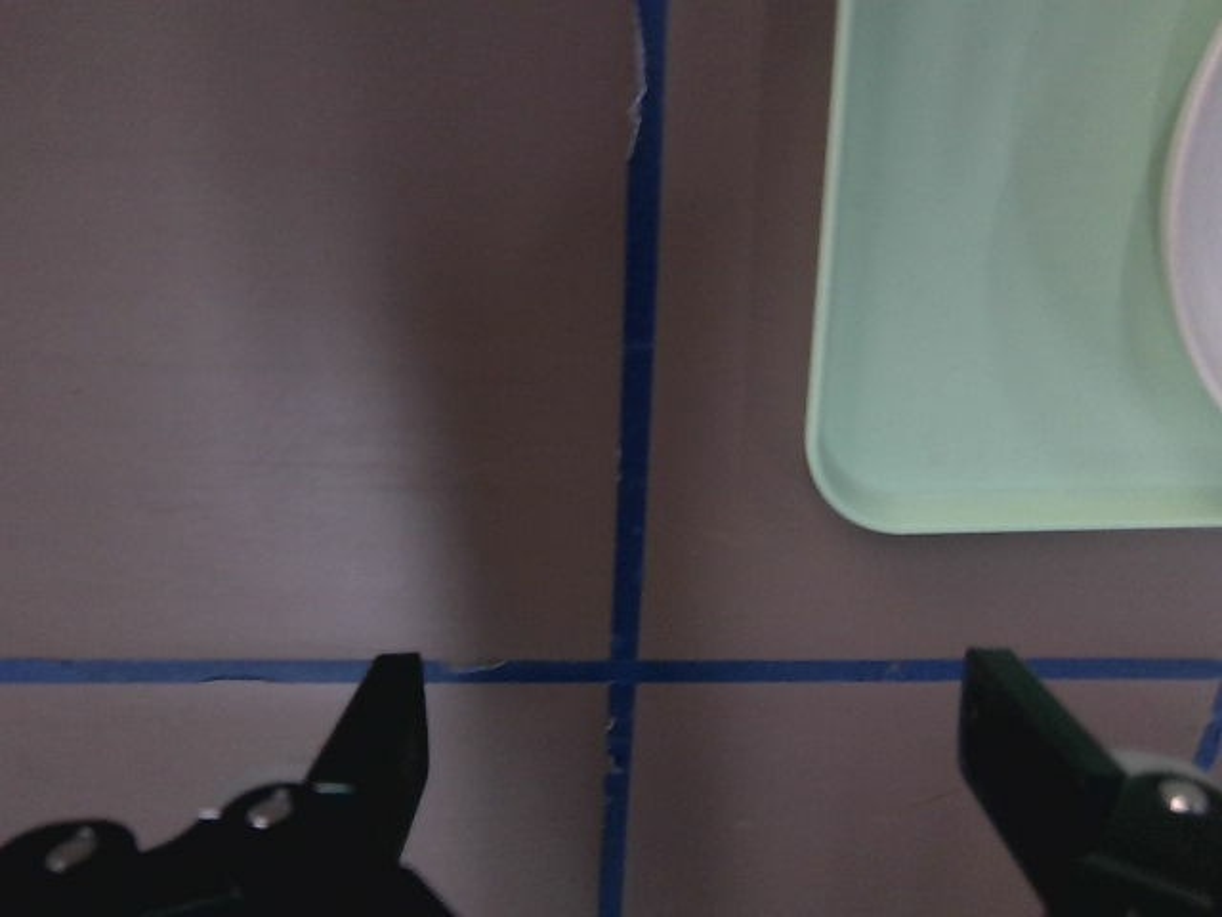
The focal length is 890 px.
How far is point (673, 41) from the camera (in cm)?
25.8
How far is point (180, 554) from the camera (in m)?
0.306
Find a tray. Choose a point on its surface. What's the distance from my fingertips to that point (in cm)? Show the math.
Where the fingertips would meet: pixel (690, 672), depth ≈ 15.9 cm
Tray: pixel (1003, 381), depth ≈ 30.2 cm
Forward = object depth - fingertip depth = 30.2 - 15.9 = 14.3 cm
Right of the fingertips ≈ 11.6 cm
Down from the fingertips ≈ -6.4 cm
Distance = √(forward² + right² + down²) = √(14.3² + 11.6² + (-6.4)²) = 19.5 cm
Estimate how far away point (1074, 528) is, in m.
0.313
